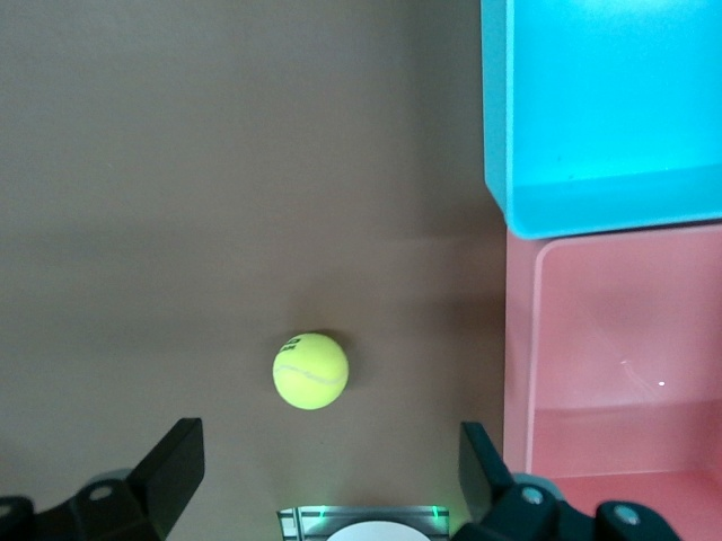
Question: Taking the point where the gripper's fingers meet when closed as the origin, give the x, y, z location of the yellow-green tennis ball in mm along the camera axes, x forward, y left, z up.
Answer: (216, 36, -22)

